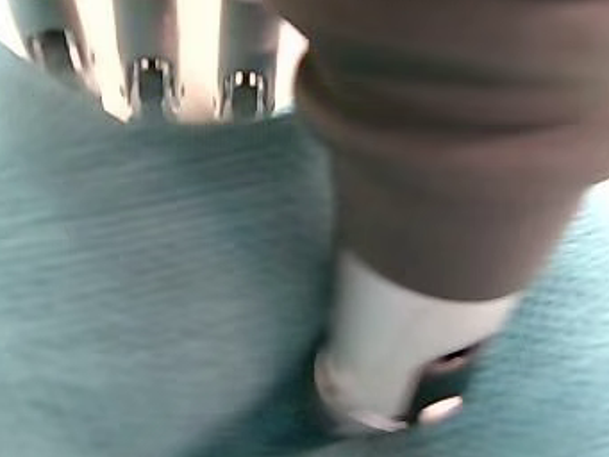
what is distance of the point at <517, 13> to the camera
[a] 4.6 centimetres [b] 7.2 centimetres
[b] 7.2 centimetres

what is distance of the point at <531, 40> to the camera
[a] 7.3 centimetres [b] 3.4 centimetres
[a] 7.3 centimetres

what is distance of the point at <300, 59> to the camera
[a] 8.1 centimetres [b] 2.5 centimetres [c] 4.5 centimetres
[a] 8.1 centimetres

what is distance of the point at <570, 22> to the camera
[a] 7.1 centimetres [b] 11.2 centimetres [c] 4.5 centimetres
[a] 7.1 centimetres

